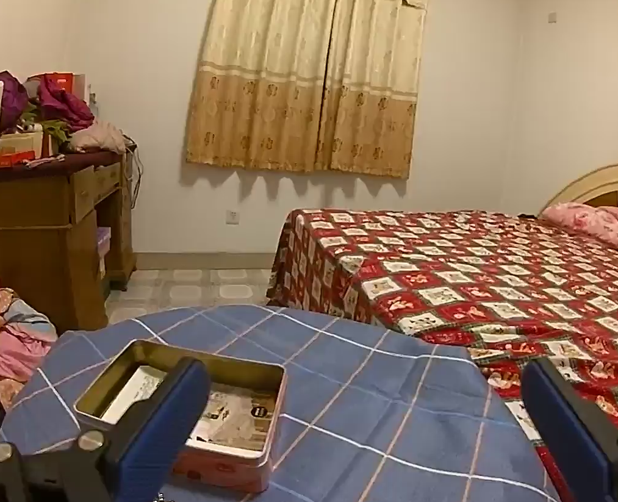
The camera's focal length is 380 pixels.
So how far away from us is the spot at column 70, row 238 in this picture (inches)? 43.4in
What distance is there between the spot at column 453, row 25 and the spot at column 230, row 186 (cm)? 206.0cm
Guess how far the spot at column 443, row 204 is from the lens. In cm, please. 278.8cm
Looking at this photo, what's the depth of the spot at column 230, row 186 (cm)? 236.3cm
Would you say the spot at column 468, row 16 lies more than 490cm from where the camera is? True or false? false
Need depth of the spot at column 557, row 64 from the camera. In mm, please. 2155mm
